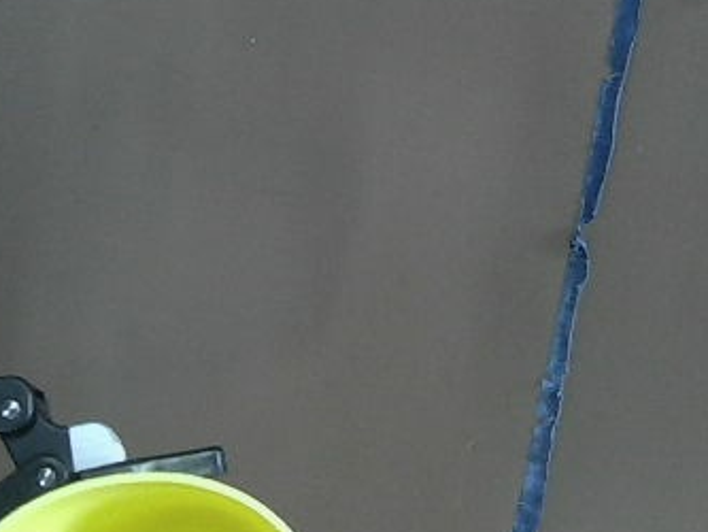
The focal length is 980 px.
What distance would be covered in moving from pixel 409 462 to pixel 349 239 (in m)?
0.101

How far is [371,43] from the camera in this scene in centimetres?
43.4

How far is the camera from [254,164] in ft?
1.504

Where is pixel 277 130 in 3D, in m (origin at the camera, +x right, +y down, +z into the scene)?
(-0.035, -0.063, 0.453)

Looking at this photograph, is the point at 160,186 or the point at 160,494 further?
the point at 160,186

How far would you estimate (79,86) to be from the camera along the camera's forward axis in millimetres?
497

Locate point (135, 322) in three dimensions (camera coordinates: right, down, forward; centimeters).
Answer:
(-11.0, 2.8, 48.7)

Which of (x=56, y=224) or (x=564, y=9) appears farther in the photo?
(x=56, y=224)

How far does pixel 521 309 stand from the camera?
0.411 metres

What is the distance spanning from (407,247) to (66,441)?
0.711ft

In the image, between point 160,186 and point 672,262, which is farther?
point 160,186

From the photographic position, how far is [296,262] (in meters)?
0.450

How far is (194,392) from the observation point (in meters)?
0.474

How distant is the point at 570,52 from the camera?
0.401 meters

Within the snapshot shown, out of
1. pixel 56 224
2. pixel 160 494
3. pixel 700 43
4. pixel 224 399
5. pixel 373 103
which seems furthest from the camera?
pixel 56 224

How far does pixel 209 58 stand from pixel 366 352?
0.522ft

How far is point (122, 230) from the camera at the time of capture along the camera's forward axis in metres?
0.489

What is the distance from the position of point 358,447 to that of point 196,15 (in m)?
0.218

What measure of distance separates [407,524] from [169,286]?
0.525 ft

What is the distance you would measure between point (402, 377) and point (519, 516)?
0.074 meters

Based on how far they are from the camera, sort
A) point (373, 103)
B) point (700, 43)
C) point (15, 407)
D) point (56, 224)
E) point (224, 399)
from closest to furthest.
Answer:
point (15, 407) → point (700, 43) → point (373, 103) → point (224, 399) → point (56, 224)

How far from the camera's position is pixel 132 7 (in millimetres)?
483

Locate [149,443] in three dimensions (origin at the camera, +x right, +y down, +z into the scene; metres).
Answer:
(-0.102, 0.089, 0.485)
